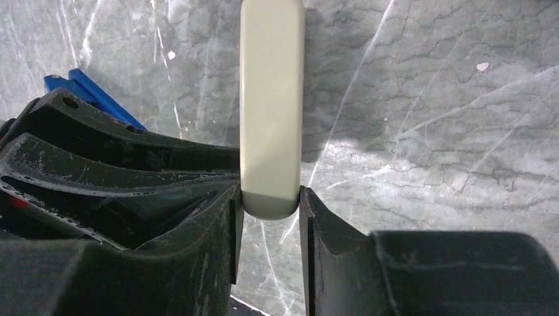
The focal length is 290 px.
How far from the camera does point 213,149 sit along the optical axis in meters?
0.175

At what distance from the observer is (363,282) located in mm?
46

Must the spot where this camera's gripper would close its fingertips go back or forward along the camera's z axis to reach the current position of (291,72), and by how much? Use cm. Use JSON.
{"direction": "back", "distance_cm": 2.6}

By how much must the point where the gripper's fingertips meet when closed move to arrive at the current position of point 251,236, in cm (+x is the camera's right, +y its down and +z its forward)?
(-2.4, 5.3, 11.0)

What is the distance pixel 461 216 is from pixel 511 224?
22 millimetres

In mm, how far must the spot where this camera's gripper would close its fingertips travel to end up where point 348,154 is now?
55

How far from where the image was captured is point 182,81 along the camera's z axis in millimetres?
225

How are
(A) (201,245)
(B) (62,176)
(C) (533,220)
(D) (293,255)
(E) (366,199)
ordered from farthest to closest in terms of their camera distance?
(D) (293,255) → (E) (366,199) → (C) (533,220) → (B) (62,176) → (A) (201,245)

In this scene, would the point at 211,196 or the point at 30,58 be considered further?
the point at 30,58

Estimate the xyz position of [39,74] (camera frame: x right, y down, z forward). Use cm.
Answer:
(-30.5, -10.2, 35.1)

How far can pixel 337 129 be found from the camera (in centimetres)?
17.2

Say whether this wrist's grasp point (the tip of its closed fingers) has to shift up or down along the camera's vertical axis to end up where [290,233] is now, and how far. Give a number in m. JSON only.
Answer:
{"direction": "down", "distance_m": 0.043}

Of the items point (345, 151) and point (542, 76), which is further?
point (345, 151)

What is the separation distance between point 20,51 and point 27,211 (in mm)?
362

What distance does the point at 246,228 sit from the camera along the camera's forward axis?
0.259 metres

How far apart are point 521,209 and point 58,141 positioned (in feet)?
0.761

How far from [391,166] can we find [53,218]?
0.166 metres

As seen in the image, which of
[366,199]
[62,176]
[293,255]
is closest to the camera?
[62,176]

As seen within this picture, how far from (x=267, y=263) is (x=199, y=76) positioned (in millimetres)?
172

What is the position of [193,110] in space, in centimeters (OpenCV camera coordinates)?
(-7.4, -3.8, 23.1)

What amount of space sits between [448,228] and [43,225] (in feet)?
0.655

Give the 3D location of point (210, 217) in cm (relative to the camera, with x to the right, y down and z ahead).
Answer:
(-2.6, 2.1, 9.8)

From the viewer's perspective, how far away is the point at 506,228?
0.145m

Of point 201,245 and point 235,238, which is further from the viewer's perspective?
point 235,238

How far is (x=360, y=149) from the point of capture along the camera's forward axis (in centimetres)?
17.0

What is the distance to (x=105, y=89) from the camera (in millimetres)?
287

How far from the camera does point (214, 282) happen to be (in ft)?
0.288
